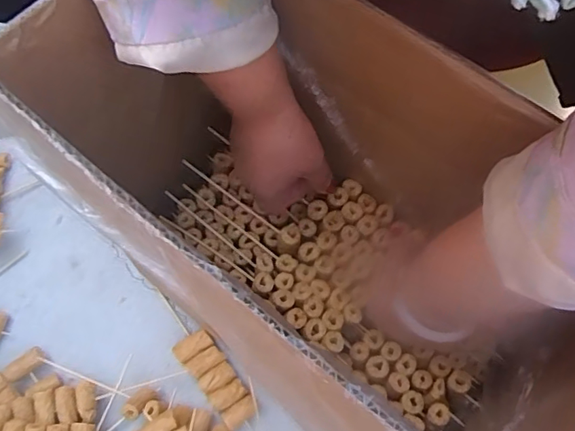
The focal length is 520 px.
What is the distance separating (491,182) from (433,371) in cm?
24.6

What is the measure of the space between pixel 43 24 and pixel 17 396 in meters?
0.381

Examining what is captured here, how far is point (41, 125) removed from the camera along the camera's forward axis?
28.4 centimetres

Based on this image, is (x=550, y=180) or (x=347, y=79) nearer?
(x=550, y=180)

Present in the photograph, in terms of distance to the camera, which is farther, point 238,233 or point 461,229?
point 238,233

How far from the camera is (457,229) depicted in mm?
312

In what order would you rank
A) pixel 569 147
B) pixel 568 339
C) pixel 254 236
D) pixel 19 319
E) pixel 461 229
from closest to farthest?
1. pixel 569 147
2. pixel 461 229
3. pixel 568 339
4. pixel 254 236
5. pixel 19 319

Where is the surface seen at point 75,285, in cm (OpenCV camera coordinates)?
(-24.0, 8.1, 60.8)

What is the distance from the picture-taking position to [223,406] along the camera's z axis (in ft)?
1.715

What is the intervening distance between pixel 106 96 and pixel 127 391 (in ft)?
0.997

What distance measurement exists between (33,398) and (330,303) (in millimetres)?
314

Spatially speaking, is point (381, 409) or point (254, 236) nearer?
point (381, 409)

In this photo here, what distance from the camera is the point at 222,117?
51.9 centimetres

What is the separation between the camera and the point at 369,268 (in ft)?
1.568

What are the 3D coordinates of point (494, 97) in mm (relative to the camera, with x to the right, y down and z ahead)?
(120, -68, 297)

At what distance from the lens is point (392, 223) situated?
487 millimetres

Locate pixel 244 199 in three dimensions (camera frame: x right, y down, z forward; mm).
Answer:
(-42, -16, 533)

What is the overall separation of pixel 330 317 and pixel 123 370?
0.238m

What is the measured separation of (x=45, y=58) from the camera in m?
0.343

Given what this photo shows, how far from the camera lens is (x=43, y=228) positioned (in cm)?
63.8

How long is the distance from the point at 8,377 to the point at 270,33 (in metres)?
0.443

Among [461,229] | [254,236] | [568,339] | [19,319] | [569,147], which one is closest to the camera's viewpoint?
[569,147]

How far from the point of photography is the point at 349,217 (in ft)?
1.589
